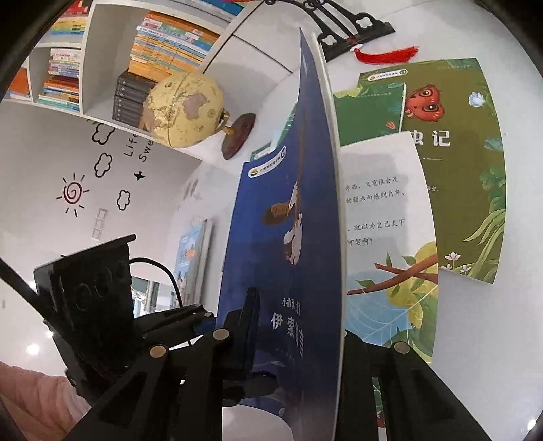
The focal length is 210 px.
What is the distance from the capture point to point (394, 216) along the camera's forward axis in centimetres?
12.8

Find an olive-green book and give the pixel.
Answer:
(451, 163)

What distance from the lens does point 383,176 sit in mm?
140

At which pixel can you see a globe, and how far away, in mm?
[185,110], 320 mm

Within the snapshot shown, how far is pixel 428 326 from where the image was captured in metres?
0.092

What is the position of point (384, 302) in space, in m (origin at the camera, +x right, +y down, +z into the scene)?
(0.072, 0.041, 0.116)

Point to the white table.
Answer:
(508, 339)

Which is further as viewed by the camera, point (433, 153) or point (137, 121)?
point (137, 121)

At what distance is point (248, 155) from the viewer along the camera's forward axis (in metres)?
0.389

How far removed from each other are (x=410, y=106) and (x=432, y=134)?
1.71 inches

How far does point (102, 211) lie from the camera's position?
1.234 m

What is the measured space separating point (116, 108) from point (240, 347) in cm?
78.9

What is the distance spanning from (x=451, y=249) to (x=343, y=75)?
10.90 inches

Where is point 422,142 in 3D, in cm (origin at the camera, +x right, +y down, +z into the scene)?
(12.0, -7.7, 12.2)

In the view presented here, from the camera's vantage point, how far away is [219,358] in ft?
0.228

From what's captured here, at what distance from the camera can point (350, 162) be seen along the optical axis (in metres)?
0.162

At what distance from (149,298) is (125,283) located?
178.2 cm

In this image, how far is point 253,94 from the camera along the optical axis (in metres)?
0.437

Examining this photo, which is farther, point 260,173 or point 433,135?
point 260,173
